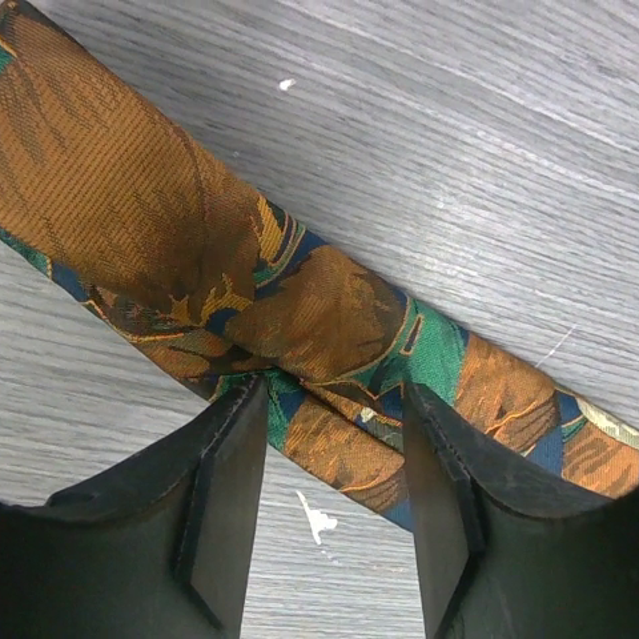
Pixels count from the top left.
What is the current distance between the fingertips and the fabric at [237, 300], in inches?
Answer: Looks like 1.4 inches.
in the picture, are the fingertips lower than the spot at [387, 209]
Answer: Yes.
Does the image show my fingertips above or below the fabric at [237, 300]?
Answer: In the image, the fingertips are below the fabric at [237, 300].
